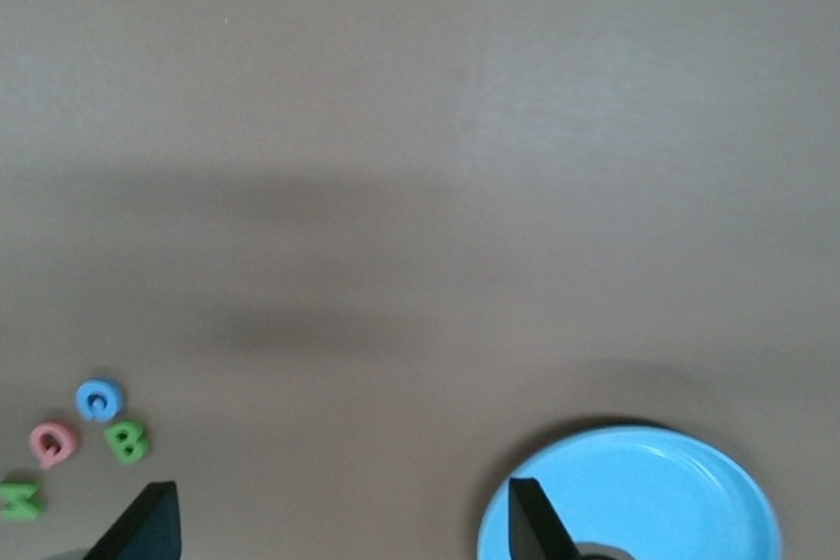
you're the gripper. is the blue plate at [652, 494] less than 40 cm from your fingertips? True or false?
True.
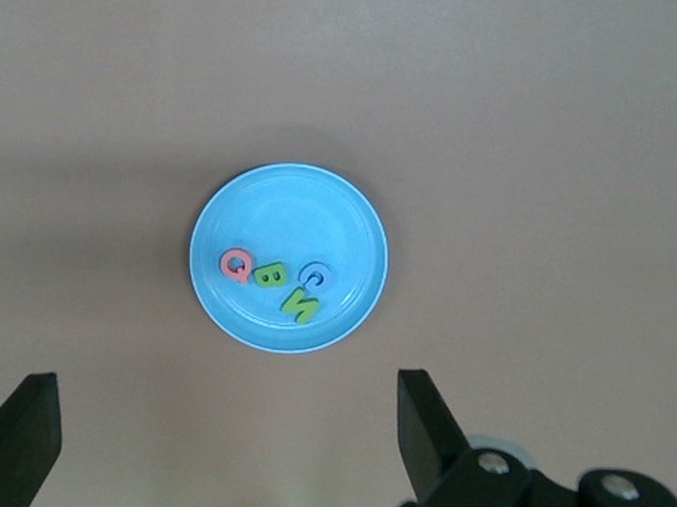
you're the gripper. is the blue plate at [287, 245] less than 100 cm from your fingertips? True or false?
True.
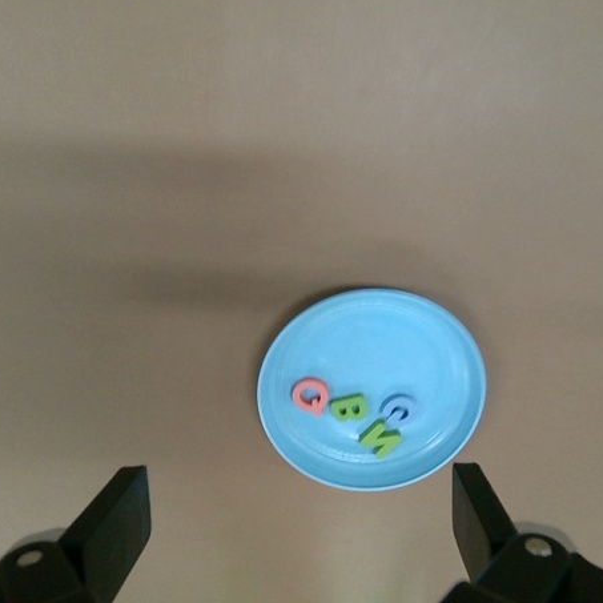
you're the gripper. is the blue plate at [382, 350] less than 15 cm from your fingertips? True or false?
False.
